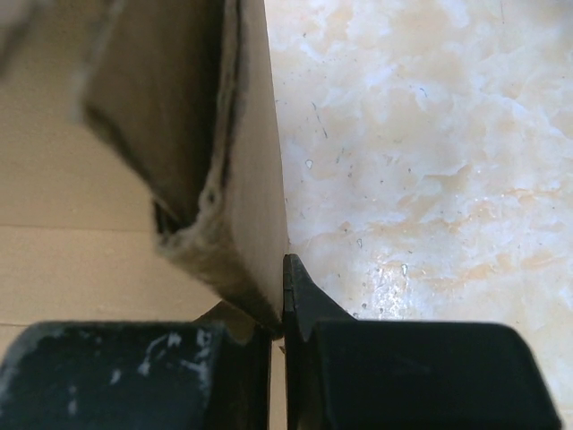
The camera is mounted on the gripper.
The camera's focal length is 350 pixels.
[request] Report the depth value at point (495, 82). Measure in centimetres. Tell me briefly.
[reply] Somewhere near 21.2 cm.
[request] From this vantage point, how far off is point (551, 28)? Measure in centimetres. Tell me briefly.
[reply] Close to 21.3 cm.
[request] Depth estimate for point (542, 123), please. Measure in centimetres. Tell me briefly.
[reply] Maybe 20.8 cm.
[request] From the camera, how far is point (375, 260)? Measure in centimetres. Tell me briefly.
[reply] Approximately 20.7 cm.
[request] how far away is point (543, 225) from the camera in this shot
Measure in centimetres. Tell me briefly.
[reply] Roughly 20.3 cm from the viewpoint.
